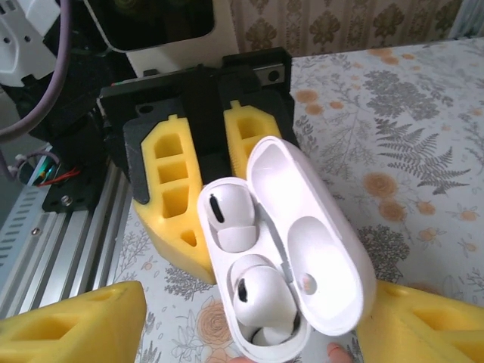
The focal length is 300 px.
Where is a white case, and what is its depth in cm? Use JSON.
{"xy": [314, 249], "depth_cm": 7.7}
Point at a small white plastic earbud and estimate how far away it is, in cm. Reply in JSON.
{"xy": [229, 206], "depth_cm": 8.8}
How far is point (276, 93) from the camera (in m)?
0.129
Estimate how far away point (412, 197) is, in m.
0.355
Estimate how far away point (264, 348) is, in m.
0.076
